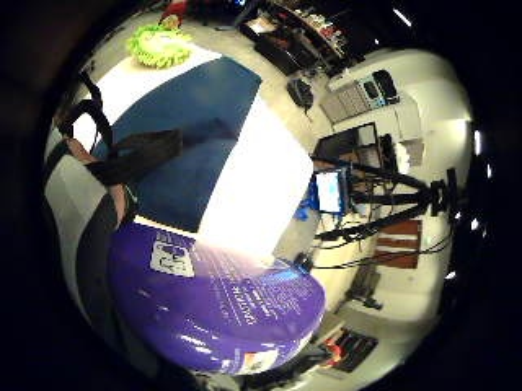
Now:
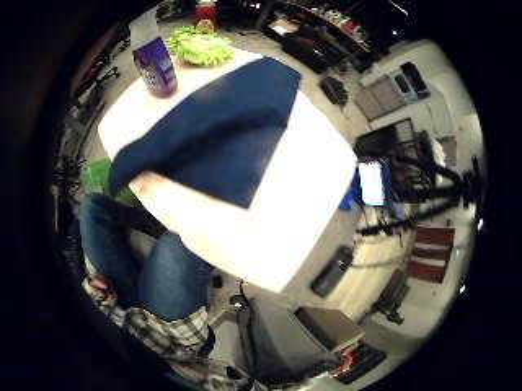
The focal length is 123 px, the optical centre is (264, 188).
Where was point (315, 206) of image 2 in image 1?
[269, 219]
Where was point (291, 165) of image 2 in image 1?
[242, 179]
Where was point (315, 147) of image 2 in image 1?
[270, 158]
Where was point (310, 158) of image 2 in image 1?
[264, 171]
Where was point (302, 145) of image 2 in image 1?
[255, 157]
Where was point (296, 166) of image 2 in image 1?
[247, 180]
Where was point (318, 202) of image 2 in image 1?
[272, 215]
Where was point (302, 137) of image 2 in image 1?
[256, 148]
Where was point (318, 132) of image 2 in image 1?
[274, 142]
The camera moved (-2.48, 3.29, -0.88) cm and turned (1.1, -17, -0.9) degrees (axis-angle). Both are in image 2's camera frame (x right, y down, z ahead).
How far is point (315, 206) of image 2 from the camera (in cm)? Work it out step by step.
In image 1: (269, 219)
Lens distortion: small
Corrected for the turn = (269, 219) rotated by (-1.1, 17, 0.9) degrees = (307, 224)
Disparity in y = 224 - 206 = 18 px
Pixels from centre = 224 - 188 = 36 px
Depth = (focal length * move down - pixels from centre * move ahead) / disparity = (123 * 3.29 - 36 * (-0.88)) / 18 = (404.67 - (-31.68)) / 18 = 436.35 / 18 = 24.2 cm
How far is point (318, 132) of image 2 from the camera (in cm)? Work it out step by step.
In image 1: (274, 142)
Lens distortion: too large to triangulate
Depth: about 25.1 cm
